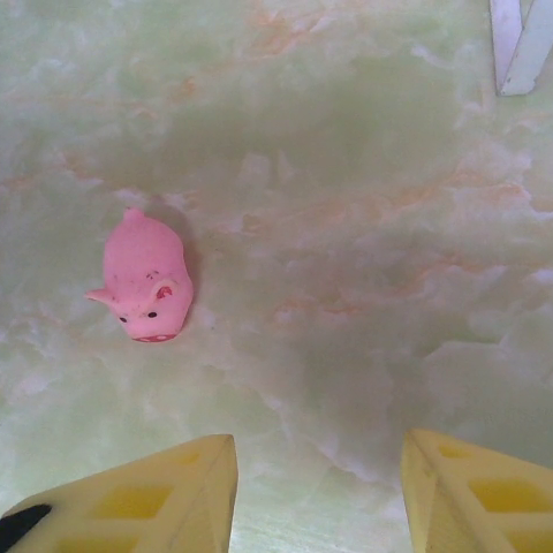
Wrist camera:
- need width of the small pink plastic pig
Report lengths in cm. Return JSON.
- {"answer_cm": 3.5}
